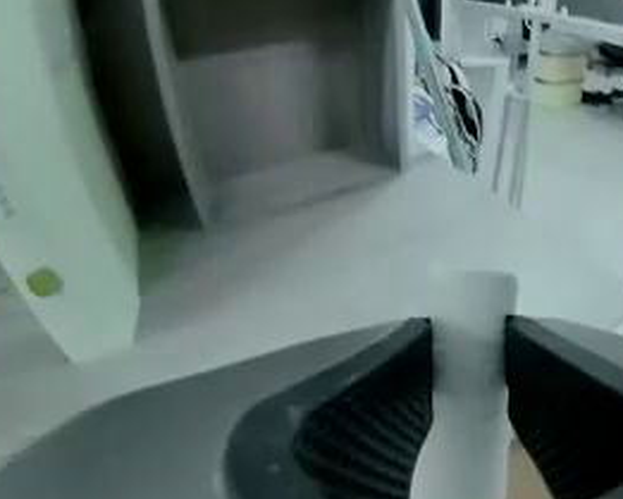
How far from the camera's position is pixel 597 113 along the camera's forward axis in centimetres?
219.7

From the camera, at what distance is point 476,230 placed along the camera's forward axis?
1.189 ft

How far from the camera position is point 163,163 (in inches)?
19.56

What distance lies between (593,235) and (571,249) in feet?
4.324

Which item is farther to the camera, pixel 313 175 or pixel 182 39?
pixel 313 175

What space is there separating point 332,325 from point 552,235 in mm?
242

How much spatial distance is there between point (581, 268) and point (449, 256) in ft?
0.433

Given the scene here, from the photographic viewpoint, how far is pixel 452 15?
271.1 centimetres

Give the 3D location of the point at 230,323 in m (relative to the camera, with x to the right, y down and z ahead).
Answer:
(-0.071, 0.064, 0.341)

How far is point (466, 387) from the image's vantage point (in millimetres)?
115

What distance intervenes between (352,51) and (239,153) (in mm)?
215

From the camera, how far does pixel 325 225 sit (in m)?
0.421

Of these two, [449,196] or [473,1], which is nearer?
[449,196]

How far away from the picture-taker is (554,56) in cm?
215.5

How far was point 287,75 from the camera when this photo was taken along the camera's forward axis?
470mm

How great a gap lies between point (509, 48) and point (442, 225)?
11.469ft

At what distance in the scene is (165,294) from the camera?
380 mm

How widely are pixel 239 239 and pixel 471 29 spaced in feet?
11.480

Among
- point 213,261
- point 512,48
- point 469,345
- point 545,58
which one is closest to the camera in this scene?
point 469,345

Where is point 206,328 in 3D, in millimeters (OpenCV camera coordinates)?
(-91, 69, 341)

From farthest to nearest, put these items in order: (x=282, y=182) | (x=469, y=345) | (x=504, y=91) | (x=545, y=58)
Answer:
(x=545, y=58) → (x=504, y=91) → (x=282, y=182) → (x=469, y=345)

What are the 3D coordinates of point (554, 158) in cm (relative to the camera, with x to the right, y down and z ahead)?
(144.0, -49.6, 178.2)

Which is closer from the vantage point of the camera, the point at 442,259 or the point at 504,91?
the point at 442,259
